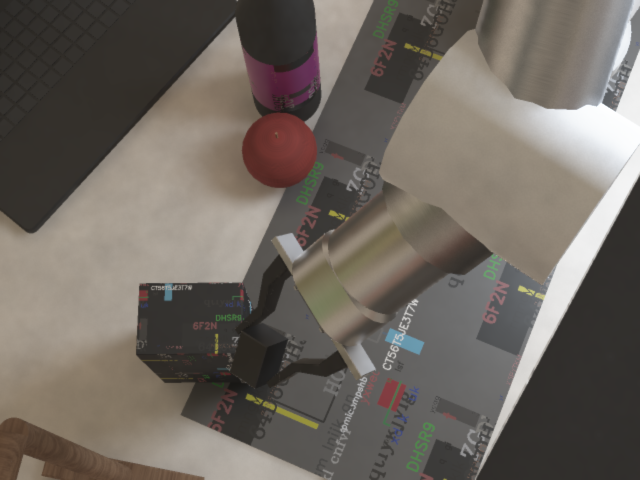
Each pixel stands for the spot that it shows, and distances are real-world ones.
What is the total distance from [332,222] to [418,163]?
525 millimetres

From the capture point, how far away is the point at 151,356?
37.92 inches

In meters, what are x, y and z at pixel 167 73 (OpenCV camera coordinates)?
(-0.170, -0.185, 1.192)

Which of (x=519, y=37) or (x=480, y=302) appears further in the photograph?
(x=480, y=302)

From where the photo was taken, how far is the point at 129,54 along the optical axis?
1.20 metres

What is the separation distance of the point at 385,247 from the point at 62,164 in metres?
0.59

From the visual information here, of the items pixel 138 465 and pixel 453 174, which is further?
pixel 138 465

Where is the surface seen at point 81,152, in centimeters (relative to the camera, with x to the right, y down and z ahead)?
(-26.0, -9.5, 116.8)

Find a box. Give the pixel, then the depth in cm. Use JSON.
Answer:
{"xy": [190, 329], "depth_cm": 96.1}

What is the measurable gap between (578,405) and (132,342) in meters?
0.95

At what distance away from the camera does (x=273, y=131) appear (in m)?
1.10

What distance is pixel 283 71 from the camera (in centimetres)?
105.1

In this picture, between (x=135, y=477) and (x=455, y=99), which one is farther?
(x=135, y=477)

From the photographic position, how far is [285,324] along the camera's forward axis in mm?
1114

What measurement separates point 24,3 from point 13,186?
222 millimetres

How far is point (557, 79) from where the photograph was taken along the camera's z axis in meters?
0.60

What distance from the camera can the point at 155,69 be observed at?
119.4 centimetres

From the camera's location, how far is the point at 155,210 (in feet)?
3.80
